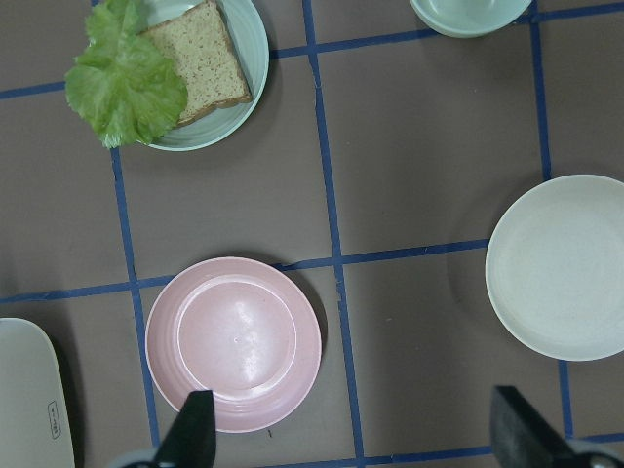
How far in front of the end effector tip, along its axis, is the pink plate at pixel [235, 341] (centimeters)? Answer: Approx. 36.0 centimeters
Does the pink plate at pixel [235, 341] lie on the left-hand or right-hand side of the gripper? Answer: Left
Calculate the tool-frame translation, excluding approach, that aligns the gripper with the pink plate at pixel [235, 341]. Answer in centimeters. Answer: 10.8 centimeters to the left / 10.8 centimeters down
